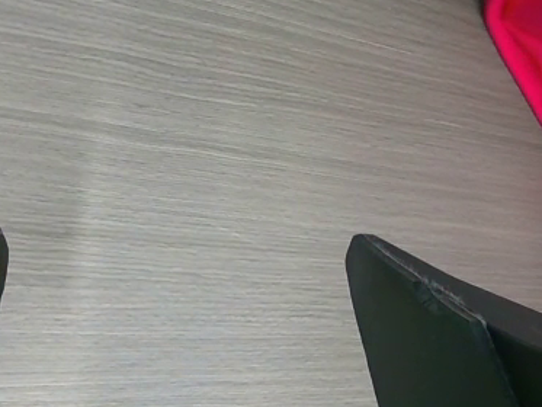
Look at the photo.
Question: Is it pixel (500, 205) or pixel (185, 236) that's closer to the camera? Answer in JSON.
Answer: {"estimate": "pixel (185, 236)"}

Question: Can you tell me whether pixel (452, 300) or pixel (265, 172) is closer to the camera? Answer in JSON.
Answer: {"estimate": "pixel (452, 300)"}

Question: Work out how far pixel (452, 300) is from pixel (193, 305). (Unit: cm) Answer in JSON.
Answer: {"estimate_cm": 28.3}

Question: Can you tell how far pixel (99, 164) is from the camera in cm? Answer in JSON.
Answer: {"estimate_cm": 33.8}

Question: Of pixel (193, 305) and pixel (391, 164), which one is farther from the camera? Answer in JSON.
Answer: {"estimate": "pixel (391, 164)"}

Question: distance pixel (99, 164) and pixel (265, 172)
(Unit: cm) Answer in JSON.
Answer: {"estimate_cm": 11.7}

Question: Distance of pixel (185, 236) relative to pixel (500, 205) in cm? Answer in JSON.
Answer: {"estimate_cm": 29.5}

